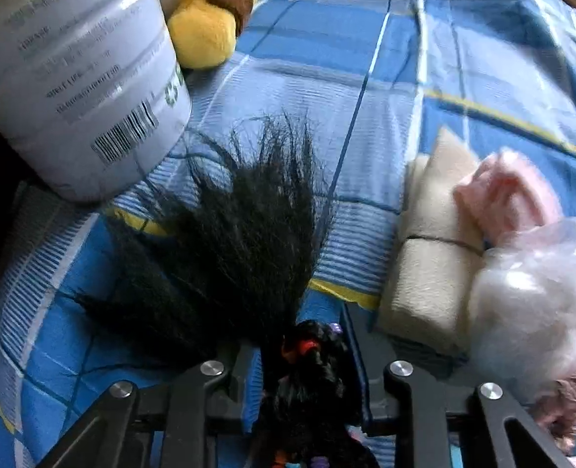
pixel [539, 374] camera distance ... 7.7 cm
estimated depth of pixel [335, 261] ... 13.9 cm
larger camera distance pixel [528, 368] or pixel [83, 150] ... pixel [83, 150]
